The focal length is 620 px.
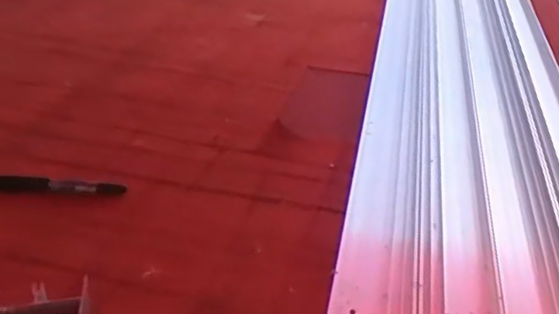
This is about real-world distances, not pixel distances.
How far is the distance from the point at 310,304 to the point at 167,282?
0.412ft

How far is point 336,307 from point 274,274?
0.250ft

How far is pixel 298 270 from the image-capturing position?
573 mm

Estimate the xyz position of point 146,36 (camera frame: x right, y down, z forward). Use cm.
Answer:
(-20.4, -18.7, 99.7)

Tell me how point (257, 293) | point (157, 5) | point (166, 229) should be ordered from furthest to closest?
point (157, 5) → point (166, 229) → point (257, 293)

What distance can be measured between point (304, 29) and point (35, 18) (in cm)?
43.4

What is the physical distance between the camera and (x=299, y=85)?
87.7 cm

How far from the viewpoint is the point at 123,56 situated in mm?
942

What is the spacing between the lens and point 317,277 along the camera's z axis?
56.6 centimetres

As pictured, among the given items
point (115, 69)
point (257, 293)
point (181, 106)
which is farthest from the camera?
point (115, 69)

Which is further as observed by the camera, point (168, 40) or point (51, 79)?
point (168, 40)

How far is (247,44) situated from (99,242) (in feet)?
1.516

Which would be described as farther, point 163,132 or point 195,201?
point 163,132

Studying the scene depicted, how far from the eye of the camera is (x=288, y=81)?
88.1cm

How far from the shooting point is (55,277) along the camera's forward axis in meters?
0.558

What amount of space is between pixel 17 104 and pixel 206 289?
0.406 meters

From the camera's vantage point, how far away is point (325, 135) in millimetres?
757

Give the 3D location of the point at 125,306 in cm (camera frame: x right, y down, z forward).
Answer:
(-12.2, 12.0, 52.5)

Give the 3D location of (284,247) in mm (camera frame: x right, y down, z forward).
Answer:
(6, 85, 593)

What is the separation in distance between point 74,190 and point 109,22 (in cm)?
47.6

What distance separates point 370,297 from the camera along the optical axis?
523mm

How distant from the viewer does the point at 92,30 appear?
102.4cm

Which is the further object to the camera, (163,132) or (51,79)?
(51,79)
